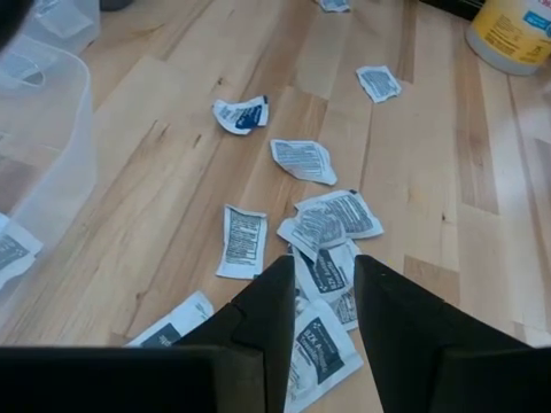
<question>For my depth test, please say which of the surface at (x=52, y=134) and the surface at (x=189, y=301) is the farther object.</question>
<answer>The surface at (x=52, y=134)</answer>
<question>distance camera the surface at (x=229, y=64)
I need it in mm.</question>
<answer>358 millimeters</answer>
<question>Hey, which is nearer the camera, the surface at (x=467, y=77) or the surface at (x=142, y=280)?</question>
<answer>The surface at (x=142, y=280)</answer>
<question>Estimate how far from the lens the surface at (x=480, y=90) is. I need it in mm.</question>
<answer>430 millimeters</answer>
<question>Distance from camera to the surface at (x=139, y=215): does it exceed 200 millimeters? (yes/no)</question>
<answer>Yes</answer>
